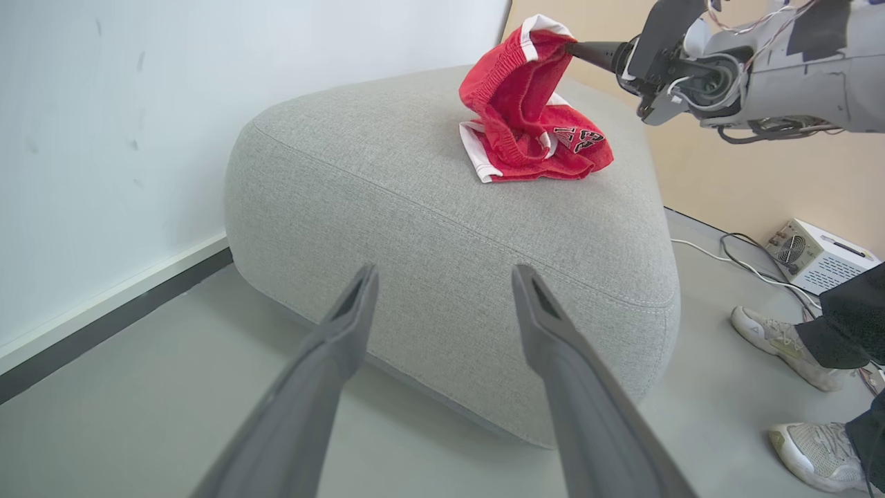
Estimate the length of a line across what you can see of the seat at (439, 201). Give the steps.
Real size: about 50.5 cm
Endpoints: (269, 108), (678, 332)
Size in pixels = sqrt((678 - 269)^2 + (332 - 108)^2) = 466 px
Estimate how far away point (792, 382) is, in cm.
74.8
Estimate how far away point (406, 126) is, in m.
0.395
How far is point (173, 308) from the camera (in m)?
0.508
